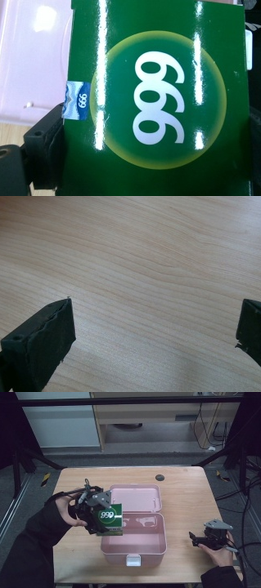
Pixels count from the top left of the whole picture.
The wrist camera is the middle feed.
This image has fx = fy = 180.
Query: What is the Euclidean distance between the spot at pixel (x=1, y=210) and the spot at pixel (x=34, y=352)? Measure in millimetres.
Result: Approximately 207 millimetres.
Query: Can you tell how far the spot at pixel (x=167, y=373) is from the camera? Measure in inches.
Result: It's about 4.6 inches away.
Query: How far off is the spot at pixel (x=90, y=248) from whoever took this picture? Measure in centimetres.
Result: Depth: 17.4 centimetres.
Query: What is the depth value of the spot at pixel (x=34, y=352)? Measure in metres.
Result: 0.061 metres or so.
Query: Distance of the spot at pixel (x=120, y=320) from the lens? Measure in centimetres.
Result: That's 13.5 centimetres.
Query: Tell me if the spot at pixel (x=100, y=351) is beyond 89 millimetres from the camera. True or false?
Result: true
